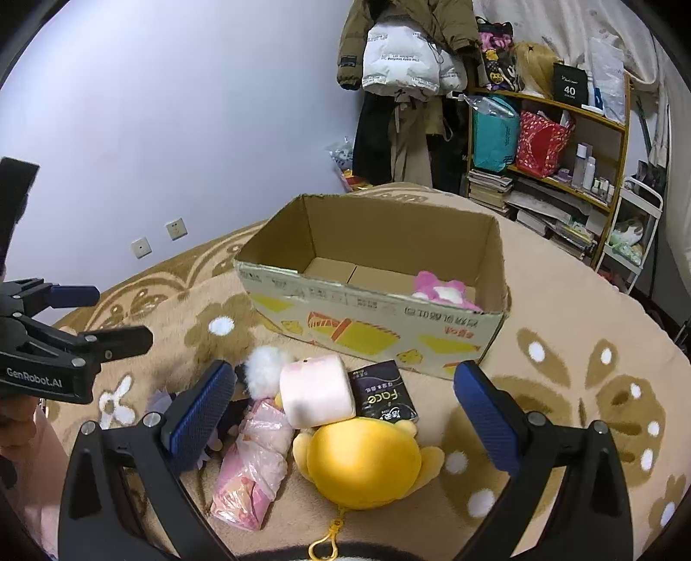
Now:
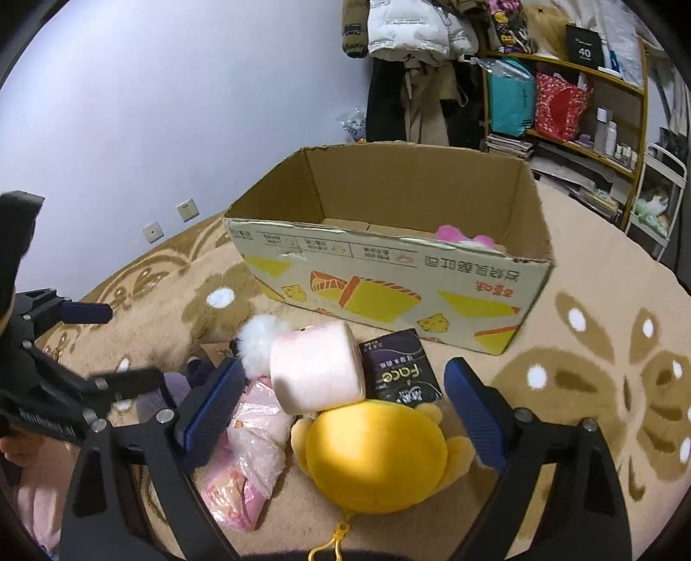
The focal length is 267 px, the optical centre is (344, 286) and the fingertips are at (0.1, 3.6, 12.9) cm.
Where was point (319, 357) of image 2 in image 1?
[319, 384]
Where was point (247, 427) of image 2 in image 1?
[255, 440]
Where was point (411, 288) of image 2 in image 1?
[393, 330]
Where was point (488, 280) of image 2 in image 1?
[454, 326]
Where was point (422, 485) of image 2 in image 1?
[401, 486]
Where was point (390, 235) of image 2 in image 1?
[379, 291]
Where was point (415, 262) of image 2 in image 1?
[397, 311]
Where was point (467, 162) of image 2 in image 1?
[446, 217]
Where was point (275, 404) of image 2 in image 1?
[279, 421]
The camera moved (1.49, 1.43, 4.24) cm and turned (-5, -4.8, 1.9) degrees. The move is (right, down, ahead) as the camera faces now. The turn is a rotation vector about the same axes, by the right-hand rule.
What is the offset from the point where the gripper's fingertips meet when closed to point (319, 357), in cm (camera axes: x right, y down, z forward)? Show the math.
In image 1: (319, 384)
Lens distortion: small
Corrected for the turn = (319, 384) rotated by (5, 4.8, -1.9) degrees = (345, 358)
Parallax in x = 345 - 319 = 26 px
Pixels from centre = 345 - 344 = 1 px
Depth = (focal length * move right - pixels from centre * move ahead) / parallax = (267 * 1.49 - 1 * 4.24) / 26 = (397.83 - 4.24) / 26 = 393.59 / 26 = 15.1 cm
Right of the camera ≈ -1.5 cm
Down from the camera ≈ 4.2 cm
Offset = (right, down, depth) - fingertips = (-1.5, 4.2, 15.1) - (0.1, 3.6, 12.9) = (-1.6, 0.6, 2.2) cm
Is that point where the fingertips would close? no
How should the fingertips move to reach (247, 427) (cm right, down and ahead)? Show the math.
In image 1: (255, 440)
Lens distortion: large, but it mostly cancels out here
Corrected for the turn = (255, 440) rotated by (5, 4.8, -1.9) degrees = (287, 410)
Parallax in x = 287 - 247 = 40 px
Pixels from centre = 287 - 344 = -57 px
Depth = (focal length * move right - pixels from centre * move ahead) / parallax = (267 * 1.49 - (-57) * 4.24) / 40 = (397.83 - (-241.68)) / 40 = 639.51 / 40 = 16.0 cm
Right of the camera ≈ -6.9 cm
Down from the camera ≈ 9.9 cm
Offset = (right, down, depth) - fingertips = (-6.9, 9.9, 16.0) - (0.1, 3.6, 12.9) = (-7.0, 6.3, 3.1) cm
Is that point where the fingertips would close? no
